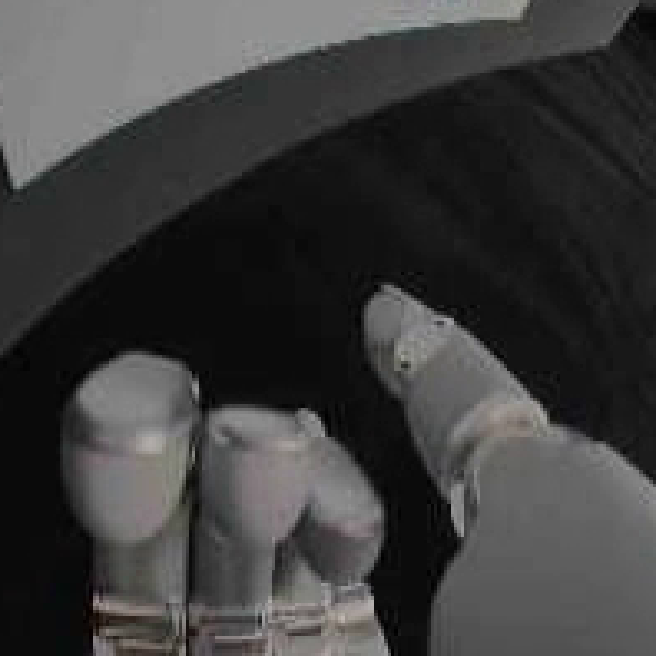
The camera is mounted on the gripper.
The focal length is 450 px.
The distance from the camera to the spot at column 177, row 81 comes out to 7.4 inches.
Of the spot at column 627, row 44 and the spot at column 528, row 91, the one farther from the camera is the spot at column 627, row 44.
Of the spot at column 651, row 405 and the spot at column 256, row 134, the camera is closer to the spot at column 256, row 134.
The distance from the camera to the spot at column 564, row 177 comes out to 43.6 inches.
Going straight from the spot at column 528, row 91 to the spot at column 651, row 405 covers 32.0 inches.
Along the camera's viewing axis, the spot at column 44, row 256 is 7.6 inches out.
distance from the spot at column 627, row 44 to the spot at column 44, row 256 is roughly 93.2 inches
